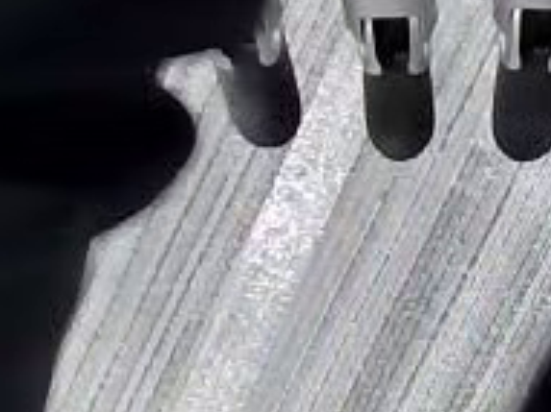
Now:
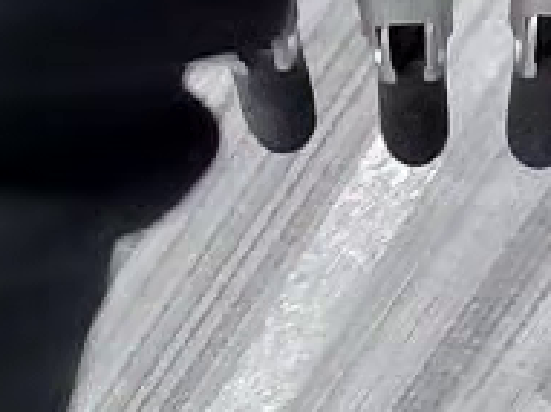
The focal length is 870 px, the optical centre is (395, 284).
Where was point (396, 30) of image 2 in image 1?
on the gripper
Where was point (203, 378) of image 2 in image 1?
out of view
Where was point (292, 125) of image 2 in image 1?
on the gripper
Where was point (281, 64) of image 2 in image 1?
on the gripper
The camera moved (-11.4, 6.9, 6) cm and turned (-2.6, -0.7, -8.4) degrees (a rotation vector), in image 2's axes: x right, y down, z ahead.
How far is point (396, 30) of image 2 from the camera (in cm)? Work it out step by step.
In image 1: it moves with the camera, so can't triangulate
Depth by eye ≈ 14.9 cm
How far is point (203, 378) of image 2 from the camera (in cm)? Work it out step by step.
In image 1: out of view, so can't triangulate
Depth by eye ≈ 68.4 cm
